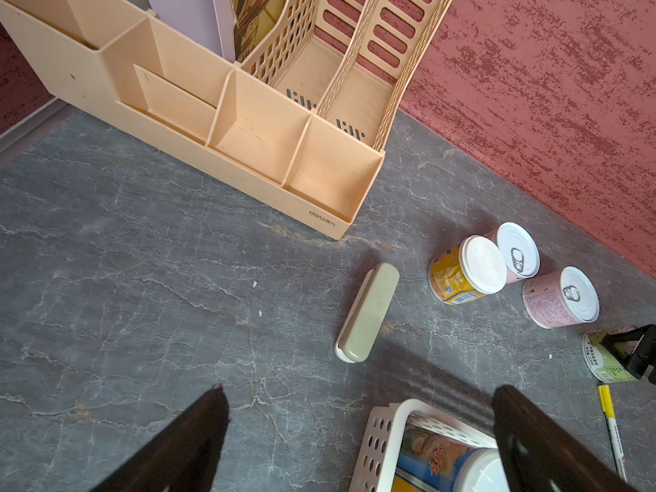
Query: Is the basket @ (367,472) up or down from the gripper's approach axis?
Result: Down
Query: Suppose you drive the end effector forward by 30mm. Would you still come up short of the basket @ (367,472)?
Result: Yes
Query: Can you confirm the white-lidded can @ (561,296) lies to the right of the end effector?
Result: Yes
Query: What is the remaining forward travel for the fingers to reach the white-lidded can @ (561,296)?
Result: 24.6cm
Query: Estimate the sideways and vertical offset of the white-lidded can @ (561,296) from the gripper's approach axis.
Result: 27.7cm to the right, 14.3cm down
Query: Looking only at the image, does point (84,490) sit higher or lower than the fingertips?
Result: Lower
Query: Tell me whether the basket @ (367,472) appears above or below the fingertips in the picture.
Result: Below
